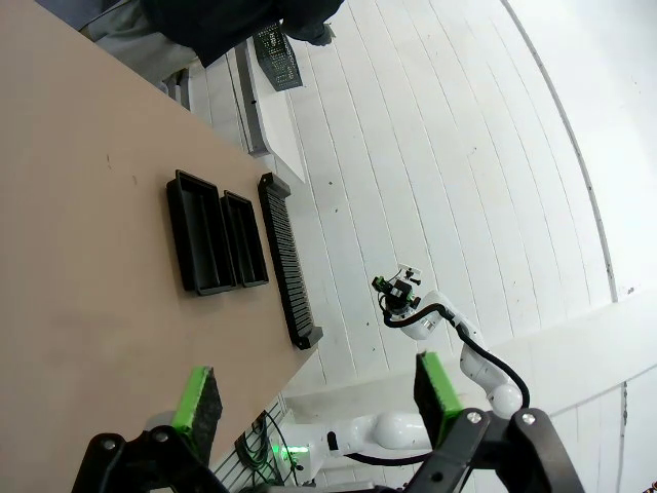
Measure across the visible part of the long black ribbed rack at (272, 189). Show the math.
True size ≈ 46.8 cm
Opposite edges: (269, 174), (309, 347)
Size in pixels = √((309 - 269)² + (347 - 174)²) = 178 px
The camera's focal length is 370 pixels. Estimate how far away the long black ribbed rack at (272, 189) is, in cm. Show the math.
Distance = focal length × true size / size in pixels = 370 × 46.8 / 178 = 97.3 cm
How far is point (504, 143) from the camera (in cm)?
198.6
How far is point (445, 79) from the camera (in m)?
2.08
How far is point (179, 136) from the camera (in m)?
0.59
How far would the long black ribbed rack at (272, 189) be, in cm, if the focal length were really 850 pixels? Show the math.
Distance = focal length × true size / size in pixels = 850 × 46.8 / 178 = 223.5 cm
